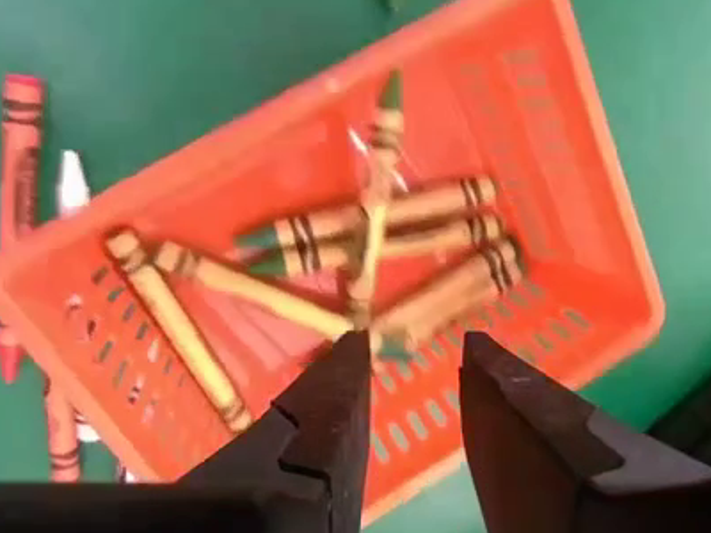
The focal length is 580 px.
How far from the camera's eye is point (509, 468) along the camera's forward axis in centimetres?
8.0

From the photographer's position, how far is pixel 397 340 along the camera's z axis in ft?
0.674

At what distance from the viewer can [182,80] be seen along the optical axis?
17.6cm

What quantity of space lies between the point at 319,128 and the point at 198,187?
0.042 m

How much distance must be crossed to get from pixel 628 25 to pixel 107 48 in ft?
0.589

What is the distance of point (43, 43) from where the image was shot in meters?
0.164

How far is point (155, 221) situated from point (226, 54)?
0.183 feet

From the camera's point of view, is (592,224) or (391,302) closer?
(592,224)

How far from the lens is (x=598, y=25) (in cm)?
20.7

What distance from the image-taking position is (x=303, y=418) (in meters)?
0.072

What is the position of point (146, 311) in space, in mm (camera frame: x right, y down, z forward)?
(-66, 14, 185)

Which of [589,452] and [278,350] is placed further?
[278,350]

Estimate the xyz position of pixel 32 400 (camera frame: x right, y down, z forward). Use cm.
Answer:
(-10.4, 4.3, 18.8)

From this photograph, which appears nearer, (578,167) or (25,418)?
(578,167)

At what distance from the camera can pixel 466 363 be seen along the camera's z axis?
96 millimetres

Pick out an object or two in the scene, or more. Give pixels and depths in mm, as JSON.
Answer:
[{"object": "orange basket", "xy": [553, 148], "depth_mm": 171}]

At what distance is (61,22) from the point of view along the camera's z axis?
0.164 m

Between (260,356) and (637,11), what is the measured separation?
186 millimetres
